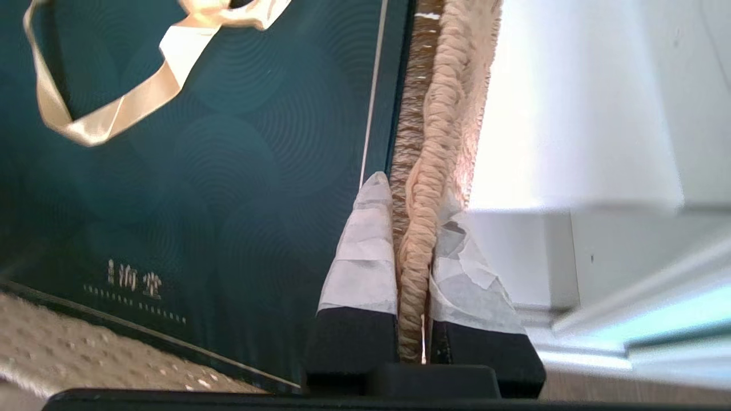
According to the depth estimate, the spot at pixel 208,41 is 7.8 in from the camera.
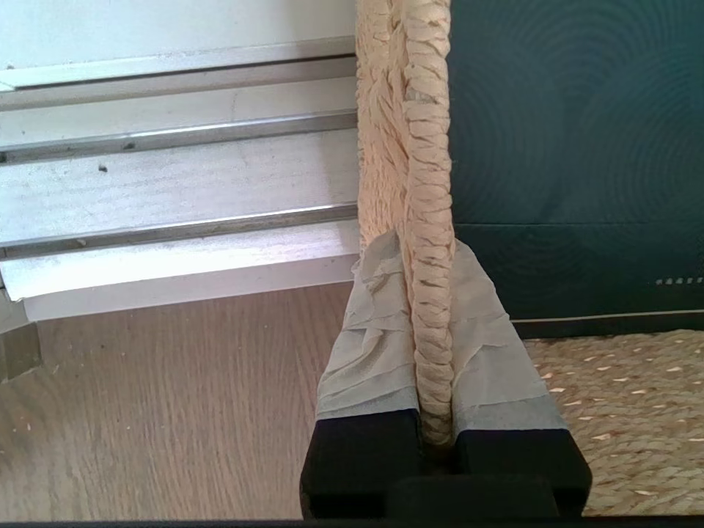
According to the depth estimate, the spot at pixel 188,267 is 8.2 in from the camera.
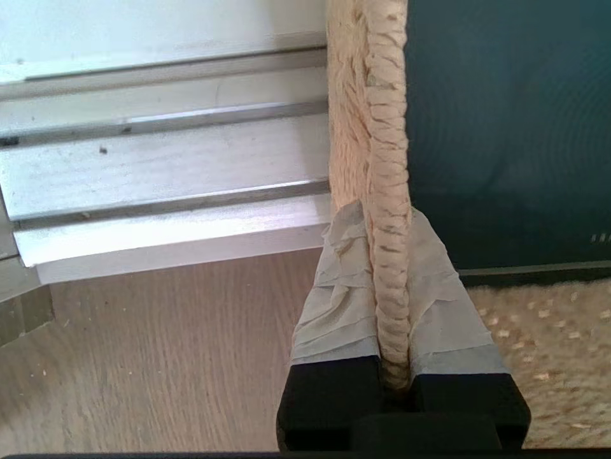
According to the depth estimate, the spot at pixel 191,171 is 7.9 in from the camera.
